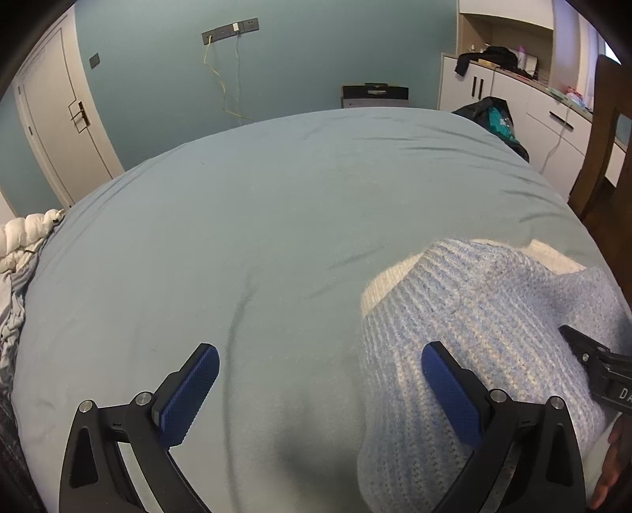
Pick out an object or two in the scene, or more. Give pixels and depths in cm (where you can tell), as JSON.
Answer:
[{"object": "wooden post", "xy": [600, 138]}, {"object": "bed sheet", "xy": [276, 205], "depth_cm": 32.1}, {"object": "dark bag", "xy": [493, 118], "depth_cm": 77.4}]

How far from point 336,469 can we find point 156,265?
0.311 meters

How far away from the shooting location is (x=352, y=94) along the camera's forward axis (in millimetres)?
1105

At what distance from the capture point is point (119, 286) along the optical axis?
255 mm

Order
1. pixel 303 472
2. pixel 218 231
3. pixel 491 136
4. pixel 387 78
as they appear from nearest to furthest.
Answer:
1. pixel 303 472
2. pixel 218 231
3. pixel 491 136
4. pixel 387 78

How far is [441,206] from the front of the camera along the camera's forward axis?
12.18 inches

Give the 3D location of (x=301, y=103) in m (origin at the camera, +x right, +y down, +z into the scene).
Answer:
(-0.094, -0.964, 1.153)

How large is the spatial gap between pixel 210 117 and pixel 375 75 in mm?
1009

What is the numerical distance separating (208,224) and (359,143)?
12.90 inches

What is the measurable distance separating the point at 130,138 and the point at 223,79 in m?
0.673

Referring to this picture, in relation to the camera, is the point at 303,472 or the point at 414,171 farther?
the point at 414,171

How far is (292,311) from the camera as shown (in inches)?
8.87

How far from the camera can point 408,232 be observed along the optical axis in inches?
11.07

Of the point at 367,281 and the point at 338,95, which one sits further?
the point at 338,95

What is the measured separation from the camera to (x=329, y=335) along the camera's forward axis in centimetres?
20.9

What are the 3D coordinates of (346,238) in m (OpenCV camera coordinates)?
(0.033, -0.036, 0.277)

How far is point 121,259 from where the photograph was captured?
286mm

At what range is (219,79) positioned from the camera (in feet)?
3.055
